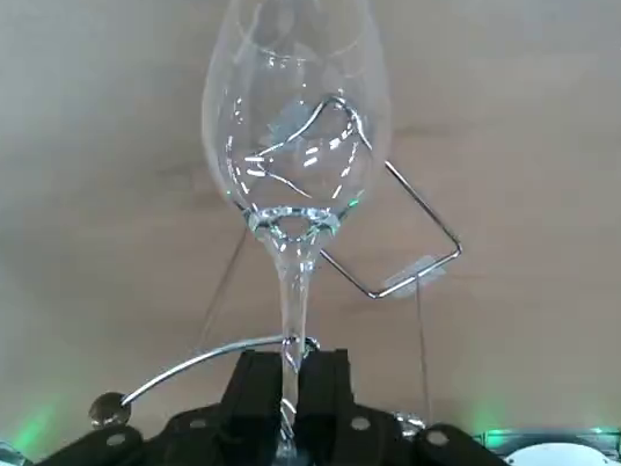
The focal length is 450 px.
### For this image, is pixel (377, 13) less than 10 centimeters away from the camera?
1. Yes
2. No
2

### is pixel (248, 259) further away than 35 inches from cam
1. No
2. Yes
1

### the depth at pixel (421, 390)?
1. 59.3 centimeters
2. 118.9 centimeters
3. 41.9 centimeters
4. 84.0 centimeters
1

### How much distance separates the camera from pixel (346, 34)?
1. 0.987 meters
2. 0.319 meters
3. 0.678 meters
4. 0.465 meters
2

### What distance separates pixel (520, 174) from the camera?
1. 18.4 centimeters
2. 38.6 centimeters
2

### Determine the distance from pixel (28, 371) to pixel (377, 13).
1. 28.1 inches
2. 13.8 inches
1

